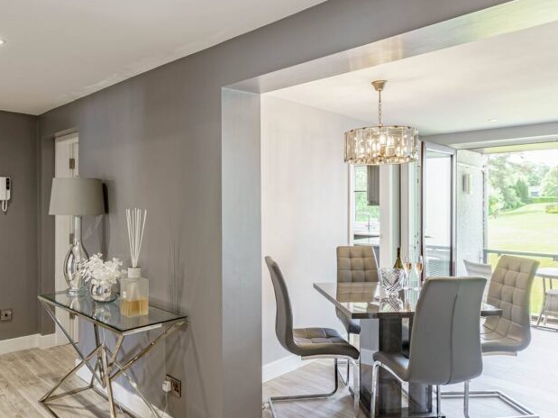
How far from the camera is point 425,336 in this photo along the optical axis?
253cm

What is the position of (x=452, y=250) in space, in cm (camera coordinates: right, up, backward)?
(207, -51, -573)

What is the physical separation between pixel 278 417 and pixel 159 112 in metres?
2.16

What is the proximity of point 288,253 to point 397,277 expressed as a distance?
1052 mm

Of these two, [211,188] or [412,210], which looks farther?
[412,210]

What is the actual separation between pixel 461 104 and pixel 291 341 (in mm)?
2837

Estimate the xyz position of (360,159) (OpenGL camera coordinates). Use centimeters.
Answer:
(61, 37, -360)

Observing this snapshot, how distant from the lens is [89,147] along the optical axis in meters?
3.56

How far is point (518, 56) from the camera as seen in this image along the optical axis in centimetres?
308

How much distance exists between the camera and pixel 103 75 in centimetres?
304

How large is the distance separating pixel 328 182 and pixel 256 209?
1.96 m

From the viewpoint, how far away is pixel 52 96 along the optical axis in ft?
11.8

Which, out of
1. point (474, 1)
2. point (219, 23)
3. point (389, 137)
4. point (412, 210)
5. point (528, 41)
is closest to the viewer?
point (474, 1)

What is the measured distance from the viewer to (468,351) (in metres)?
2.60

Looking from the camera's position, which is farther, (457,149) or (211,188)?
(457,149)

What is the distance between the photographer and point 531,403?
344cm

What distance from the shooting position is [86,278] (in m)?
3.21

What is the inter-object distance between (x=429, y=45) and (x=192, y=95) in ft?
4.31

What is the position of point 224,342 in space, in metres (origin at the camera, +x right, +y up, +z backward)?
(-0.30, -0.73, -2.46)

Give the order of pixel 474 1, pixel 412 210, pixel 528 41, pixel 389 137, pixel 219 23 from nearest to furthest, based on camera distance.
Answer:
pixel 474 1 → pixel 219 23 → pixel 528 41 → pixel 389 137 → pixel 412 210

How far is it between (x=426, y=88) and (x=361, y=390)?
7.85 feet

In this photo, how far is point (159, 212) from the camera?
287 centimetres

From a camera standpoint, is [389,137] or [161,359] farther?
[389,137]
